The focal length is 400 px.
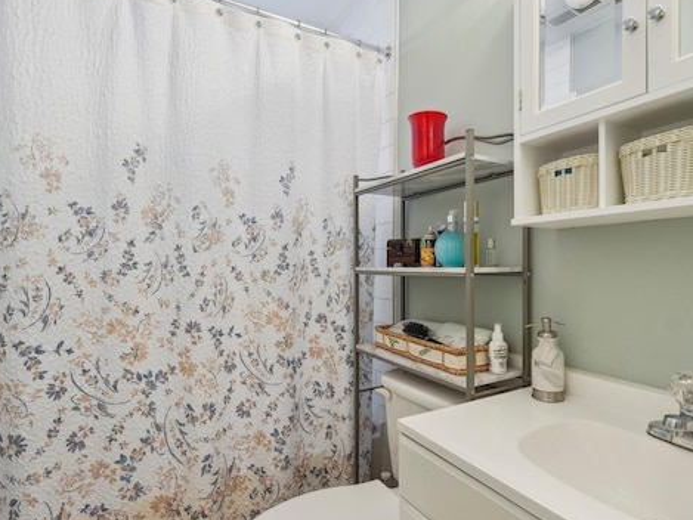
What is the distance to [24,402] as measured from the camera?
45.4 inches

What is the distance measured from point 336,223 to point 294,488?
102 cm

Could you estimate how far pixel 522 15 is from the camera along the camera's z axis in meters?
0.93

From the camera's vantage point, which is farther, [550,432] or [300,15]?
[300,15]

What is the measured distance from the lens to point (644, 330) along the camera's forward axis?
844 millimetres

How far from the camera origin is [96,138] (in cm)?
127

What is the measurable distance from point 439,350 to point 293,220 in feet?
2.42

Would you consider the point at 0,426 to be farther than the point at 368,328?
No

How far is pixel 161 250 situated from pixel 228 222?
0.23 m

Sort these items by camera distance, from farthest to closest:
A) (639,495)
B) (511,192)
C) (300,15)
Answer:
(300,15) → (511,192) → (639,495)

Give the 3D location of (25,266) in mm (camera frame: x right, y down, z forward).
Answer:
(-877, 21, 1171)

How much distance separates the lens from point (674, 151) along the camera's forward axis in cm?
67

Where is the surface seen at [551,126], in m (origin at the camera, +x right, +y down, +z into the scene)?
(0.46, -0.30, 0.87)

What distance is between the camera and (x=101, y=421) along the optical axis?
124 cm

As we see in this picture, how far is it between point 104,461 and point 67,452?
10 cm

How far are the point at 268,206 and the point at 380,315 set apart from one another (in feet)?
2.18

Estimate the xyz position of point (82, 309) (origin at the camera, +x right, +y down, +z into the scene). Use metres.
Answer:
(-0.77, 0.15, 1.23)

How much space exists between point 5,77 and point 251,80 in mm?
673

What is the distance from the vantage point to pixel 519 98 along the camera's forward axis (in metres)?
0.95

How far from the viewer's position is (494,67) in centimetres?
124

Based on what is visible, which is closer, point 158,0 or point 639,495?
point 639,495

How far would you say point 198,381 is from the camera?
1.36 metres

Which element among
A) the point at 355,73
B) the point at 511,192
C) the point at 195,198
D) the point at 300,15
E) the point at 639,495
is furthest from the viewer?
the point at 300,15
